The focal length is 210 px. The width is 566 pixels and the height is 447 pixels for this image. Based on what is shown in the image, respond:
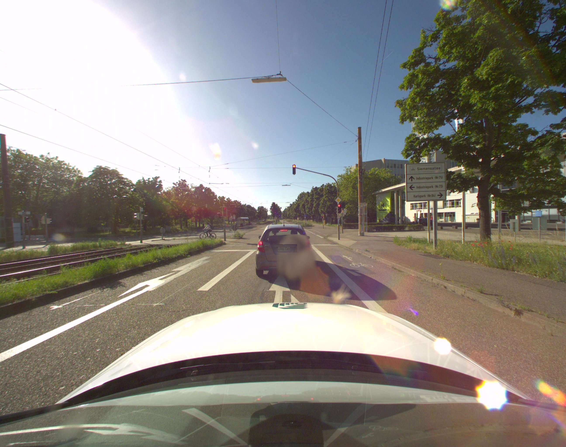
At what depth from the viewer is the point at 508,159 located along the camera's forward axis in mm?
9324

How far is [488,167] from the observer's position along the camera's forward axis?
997cm

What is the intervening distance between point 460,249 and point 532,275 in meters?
3.22

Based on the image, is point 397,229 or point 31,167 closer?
point 397,229

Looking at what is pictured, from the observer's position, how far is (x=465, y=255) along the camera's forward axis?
25.9 feet

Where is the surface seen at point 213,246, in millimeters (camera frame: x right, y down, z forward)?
(-4816, 1578, 13935)

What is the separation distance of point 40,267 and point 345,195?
5662 centimetres

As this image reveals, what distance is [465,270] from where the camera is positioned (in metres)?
6.12

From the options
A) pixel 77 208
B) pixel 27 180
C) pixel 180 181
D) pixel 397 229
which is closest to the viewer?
pixel 397 229

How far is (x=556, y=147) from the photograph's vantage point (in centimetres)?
808

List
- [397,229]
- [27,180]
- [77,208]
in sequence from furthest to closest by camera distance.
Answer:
[27,180] → [77,208] → [397,229]

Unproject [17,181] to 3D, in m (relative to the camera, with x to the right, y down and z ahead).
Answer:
(-48.91, -7.24, 38.48)

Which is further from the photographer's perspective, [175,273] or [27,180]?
[27,180]

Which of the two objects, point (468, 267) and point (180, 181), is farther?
point (180, 181)

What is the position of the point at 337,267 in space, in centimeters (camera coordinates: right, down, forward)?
(175, 155, 736)

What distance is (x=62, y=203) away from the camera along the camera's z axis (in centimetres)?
4065

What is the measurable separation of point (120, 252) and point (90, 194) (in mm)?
32613

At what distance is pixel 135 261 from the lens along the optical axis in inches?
281

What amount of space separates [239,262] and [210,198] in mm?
64924

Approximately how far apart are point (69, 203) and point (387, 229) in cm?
5226

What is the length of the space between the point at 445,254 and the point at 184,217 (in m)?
72.7

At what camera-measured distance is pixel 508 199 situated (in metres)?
10.4

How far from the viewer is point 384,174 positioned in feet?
186
